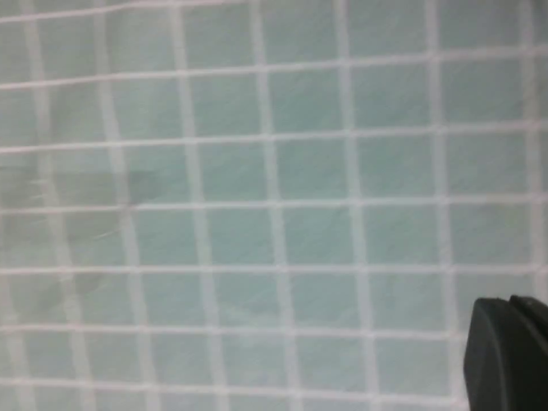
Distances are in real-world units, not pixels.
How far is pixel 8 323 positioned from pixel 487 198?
0.31 metres

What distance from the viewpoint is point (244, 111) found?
303 mm

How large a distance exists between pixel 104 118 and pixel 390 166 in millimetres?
177

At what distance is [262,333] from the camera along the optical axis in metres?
0.31

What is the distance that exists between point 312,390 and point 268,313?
0.171ft

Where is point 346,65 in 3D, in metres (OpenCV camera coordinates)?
(0.040, -0.078, 0.287)

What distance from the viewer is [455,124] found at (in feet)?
0.90

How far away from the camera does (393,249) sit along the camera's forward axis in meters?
0.29

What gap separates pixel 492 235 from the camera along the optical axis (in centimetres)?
27.7

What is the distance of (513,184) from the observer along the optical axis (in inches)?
10.61

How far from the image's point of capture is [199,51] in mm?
307

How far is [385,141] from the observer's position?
28.4 cm

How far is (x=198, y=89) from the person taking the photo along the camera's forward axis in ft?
1.01

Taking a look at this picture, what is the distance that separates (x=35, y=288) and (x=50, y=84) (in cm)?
13.2

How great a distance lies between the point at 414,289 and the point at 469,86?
0.12m

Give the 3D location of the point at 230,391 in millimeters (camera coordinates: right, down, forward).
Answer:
(-26, 114, 319)

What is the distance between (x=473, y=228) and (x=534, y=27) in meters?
0.11

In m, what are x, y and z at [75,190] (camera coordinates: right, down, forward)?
(-0.125, -0.009, 0.337)
